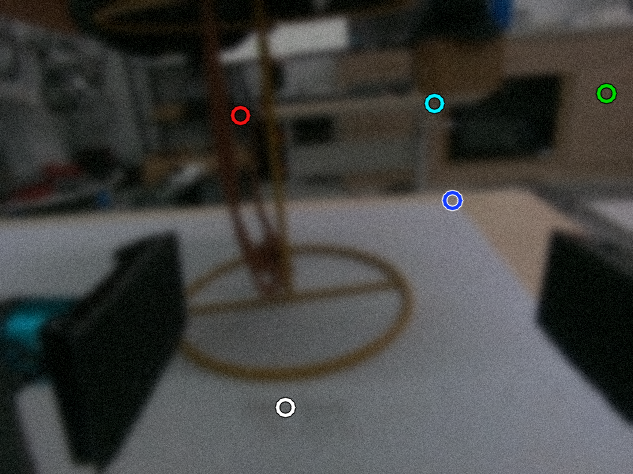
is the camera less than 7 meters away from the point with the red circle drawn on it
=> yes
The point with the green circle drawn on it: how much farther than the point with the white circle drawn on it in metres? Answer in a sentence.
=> Measured from the camera, the point with the green circle drawn on it sits behind the point with the white circle drawn on it by 2.21 meters.
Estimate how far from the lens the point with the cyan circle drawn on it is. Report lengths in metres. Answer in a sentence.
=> The depth at the point with the cyan circle drawn on it is 1.45 meters.
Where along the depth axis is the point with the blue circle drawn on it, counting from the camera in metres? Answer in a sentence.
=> From the look of it, the point with the blue circle drawn on it is 0.52 meters from the camera.
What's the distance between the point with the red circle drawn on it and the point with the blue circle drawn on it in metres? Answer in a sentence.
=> The 3D distance between the point with the red circle drawn on it and the point with the blue circle drawn on it comes to 2.94 meters.
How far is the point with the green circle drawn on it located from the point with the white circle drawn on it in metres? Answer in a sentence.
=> Between the point with the green circle drawn on it and the point with the white circle drawn on it, the distance is 2.91 meters.
